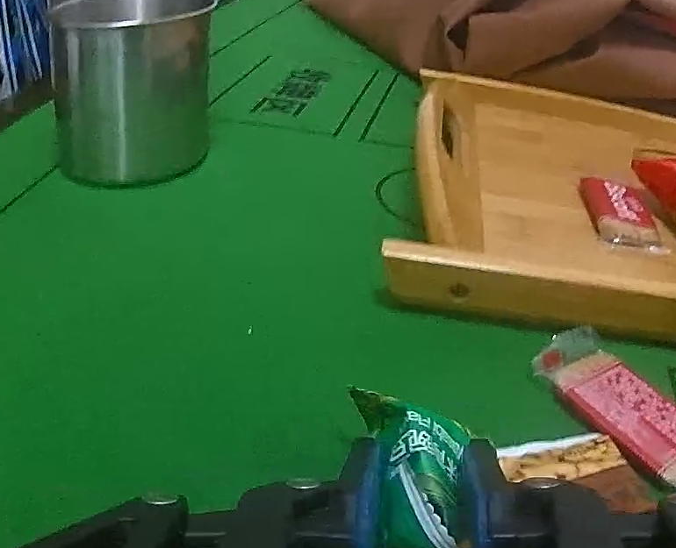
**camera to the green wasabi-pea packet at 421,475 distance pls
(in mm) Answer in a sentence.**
The picture puts the green wasabi-pea packet at 421,475 at a depth of 144 mm.

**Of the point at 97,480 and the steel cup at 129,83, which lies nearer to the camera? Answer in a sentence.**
The point at 97,480 and the steel cup at 129,83 differ in depth, and the closer of them is the point at 97,480.

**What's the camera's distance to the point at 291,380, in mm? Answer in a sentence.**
The picture puts the point at 291,380 at a depth of 224 mm.

